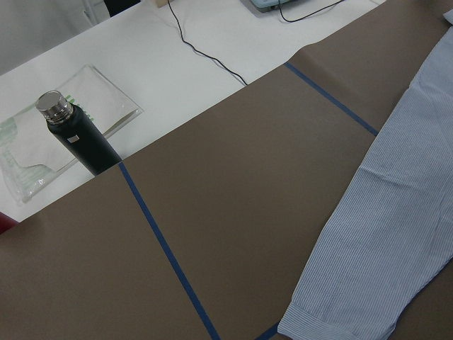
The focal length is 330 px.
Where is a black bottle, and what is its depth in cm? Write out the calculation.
Pixel: (68, 122)
Opposite edges: (63, 145), (89, 120)
Apparent size = sqrt((89 - 63)^2 + (145 - 120)^2) = 36 px
Actual size: about 6.7 cm
Distance from the camera = focal length * actual size / apparent size = 330 * 6.7 / 36 = 61.4 cm
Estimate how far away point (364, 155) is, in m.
0.550
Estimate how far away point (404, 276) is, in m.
0.443
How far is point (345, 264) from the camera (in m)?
0.464
